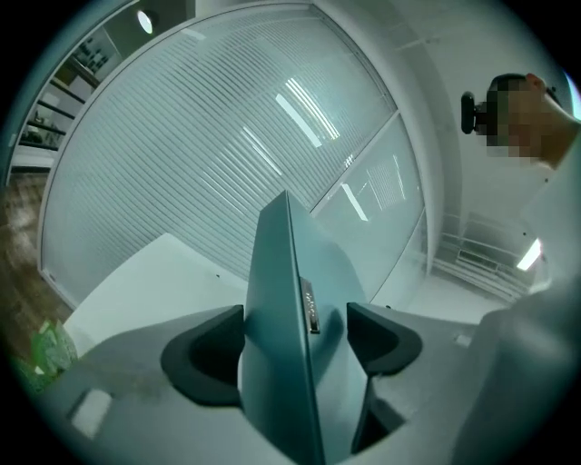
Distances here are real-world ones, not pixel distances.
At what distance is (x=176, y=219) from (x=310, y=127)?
2.099 ft

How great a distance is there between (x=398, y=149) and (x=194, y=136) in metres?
1.243

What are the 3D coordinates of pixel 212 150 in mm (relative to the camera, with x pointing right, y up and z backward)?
(-274, 285, -386)

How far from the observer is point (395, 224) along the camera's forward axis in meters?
0.963

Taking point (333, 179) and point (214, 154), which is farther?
point (333, 179)

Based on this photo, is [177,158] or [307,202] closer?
[177,158]

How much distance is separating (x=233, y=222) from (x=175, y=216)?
8.24 inches

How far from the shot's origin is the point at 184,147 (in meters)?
0.342

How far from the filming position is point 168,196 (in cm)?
35.9

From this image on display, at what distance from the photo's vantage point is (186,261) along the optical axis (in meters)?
0.334

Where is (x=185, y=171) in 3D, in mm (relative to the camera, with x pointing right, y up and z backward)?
(-359, 209, -366)

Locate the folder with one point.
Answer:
[291,309]

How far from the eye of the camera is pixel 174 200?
372mm

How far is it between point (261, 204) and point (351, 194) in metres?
0.475

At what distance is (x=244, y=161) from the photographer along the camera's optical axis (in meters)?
0.443

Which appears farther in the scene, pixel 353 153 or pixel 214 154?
pixel 353 153

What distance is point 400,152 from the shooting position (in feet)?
2.643

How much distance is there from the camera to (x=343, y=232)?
722 millimetres
